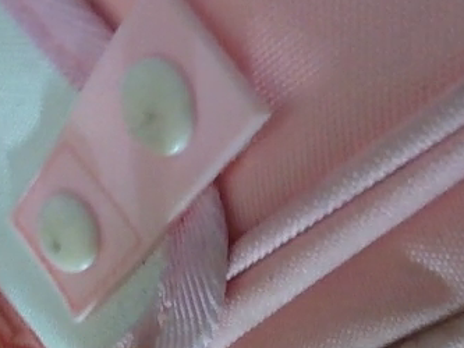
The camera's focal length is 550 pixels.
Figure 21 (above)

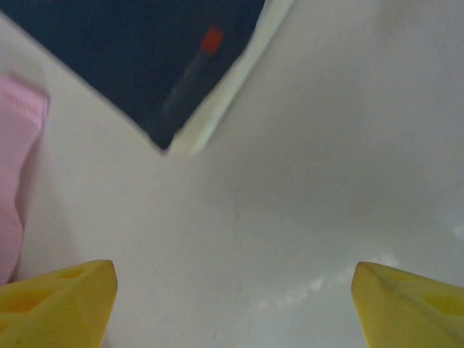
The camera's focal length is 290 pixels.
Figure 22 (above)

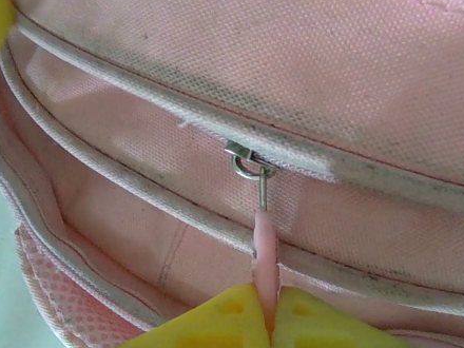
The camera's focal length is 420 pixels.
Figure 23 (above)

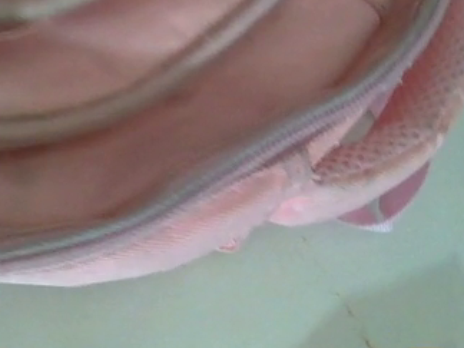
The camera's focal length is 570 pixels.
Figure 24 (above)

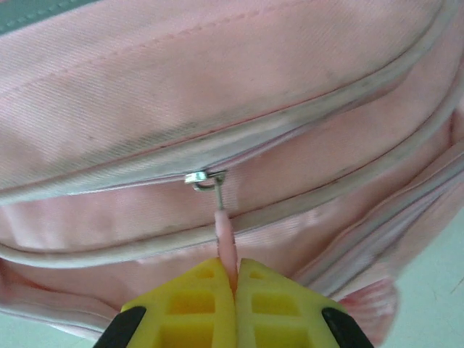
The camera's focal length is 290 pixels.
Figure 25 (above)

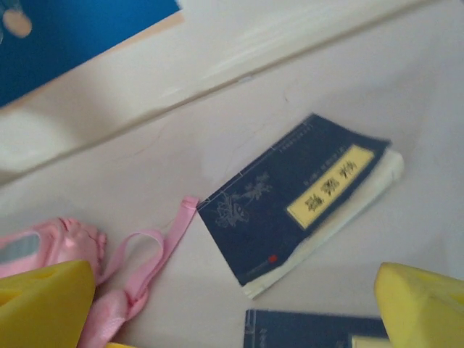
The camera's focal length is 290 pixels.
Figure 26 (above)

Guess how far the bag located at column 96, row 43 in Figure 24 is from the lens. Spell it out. Thirteen centimetres.
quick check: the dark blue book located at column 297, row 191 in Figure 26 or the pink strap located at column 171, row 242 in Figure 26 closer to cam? The dark blue book.
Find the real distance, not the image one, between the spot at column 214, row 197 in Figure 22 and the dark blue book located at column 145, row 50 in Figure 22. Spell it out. Six centimetres.
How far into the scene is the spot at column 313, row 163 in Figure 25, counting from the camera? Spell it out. Eleven centimetres.
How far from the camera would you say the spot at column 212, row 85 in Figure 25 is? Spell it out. Nine centimetres.
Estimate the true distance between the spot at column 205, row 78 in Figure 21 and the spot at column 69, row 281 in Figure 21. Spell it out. Six centimetres.
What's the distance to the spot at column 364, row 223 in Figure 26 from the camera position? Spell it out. Twenty-six centimetres.
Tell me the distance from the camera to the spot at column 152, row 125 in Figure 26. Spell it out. Fifty-one centimetres.
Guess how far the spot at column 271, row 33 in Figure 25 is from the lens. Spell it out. Nine centimetres.
